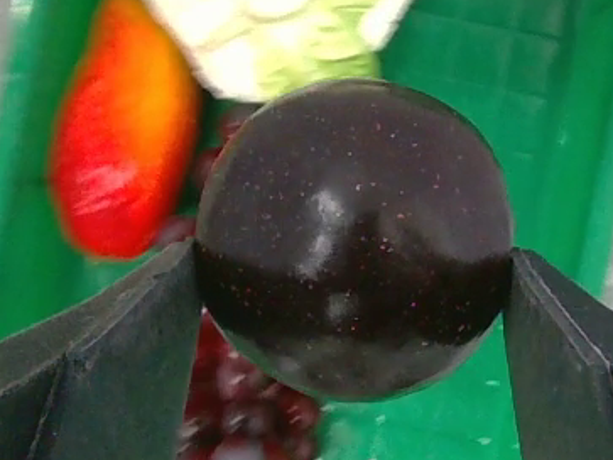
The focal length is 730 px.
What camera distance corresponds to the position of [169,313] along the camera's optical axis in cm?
12.7

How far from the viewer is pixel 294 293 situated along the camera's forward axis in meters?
0.13

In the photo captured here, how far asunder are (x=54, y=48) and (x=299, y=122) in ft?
0.67

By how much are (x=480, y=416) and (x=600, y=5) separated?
19.7 cm

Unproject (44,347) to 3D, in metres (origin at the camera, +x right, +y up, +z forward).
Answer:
(-0.032, -0.014, 0.096)

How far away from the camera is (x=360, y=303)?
0.12m

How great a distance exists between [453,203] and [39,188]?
0.763ft

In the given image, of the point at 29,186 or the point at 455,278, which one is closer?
the point at 455,278

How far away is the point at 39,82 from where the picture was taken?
0.977 ft

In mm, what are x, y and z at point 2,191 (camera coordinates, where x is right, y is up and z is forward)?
(-116, 15, 296)

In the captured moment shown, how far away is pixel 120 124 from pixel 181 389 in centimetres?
19.0

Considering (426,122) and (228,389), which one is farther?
(228,389)

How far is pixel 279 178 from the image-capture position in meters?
0.13

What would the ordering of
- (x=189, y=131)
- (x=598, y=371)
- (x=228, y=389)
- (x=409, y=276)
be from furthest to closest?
(x=189, y=131), (x=228, y=389), (x=409, y=276), (x=598, y=371)

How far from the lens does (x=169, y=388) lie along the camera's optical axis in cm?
12.7

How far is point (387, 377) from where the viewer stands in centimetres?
13.5

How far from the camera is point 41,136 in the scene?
306 millimetres

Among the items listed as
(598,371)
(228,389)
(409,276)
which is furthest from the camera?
(228,389)

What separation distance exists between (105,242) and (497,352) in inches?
7.22

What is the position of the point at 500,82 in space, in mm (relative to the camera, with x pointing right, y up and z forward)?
(92, 70, 334)

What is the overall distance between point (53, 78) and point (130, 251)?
0.08 metres

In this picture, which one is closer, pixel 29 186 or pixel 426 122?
pixel 426 122

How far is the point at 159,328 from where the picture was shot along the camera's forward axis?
12.2 centimetres
